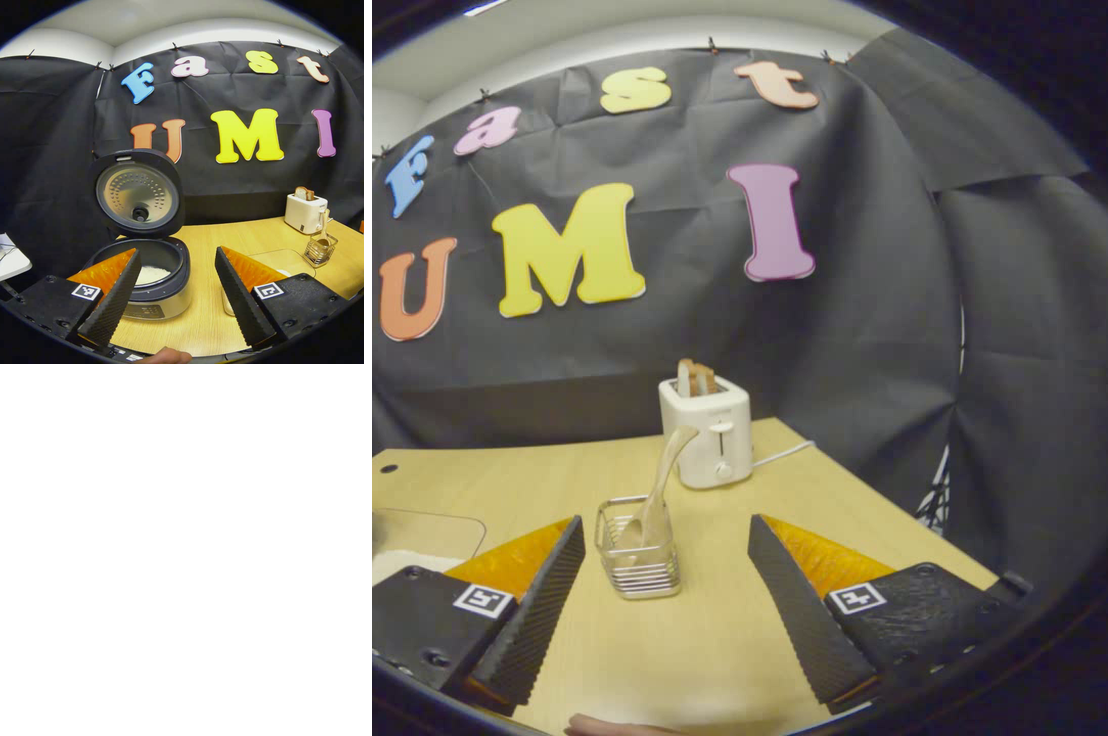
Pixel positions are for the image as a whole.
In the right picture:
How far does the spot at pixel 697,322 sit from the spot at pixel 769,362? [inches]

7.4 inches

Give the depth of the spot at pixel 769,362 relative to the camera. [inches]

30.1 inches

Need depth of the spot at pixel 895,259 from the camera. [inches]

27.6 inches

Taking the spot at pixel 702,607 as the reference, how far behind it is the spot at pixel 475,255 in depth? [inches]

14.5 inches

Is the spot at pixel 697,322 nearer the camera than the spot at pixel 643,585, or is it the reverse?

the spot at pixel 643,585

